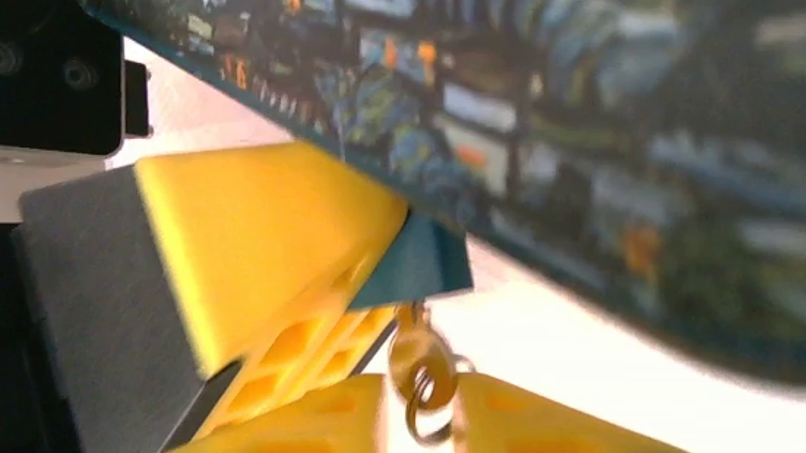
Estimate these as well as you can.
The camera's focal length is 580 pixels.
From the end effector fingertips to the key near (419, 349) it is 0.009 m.
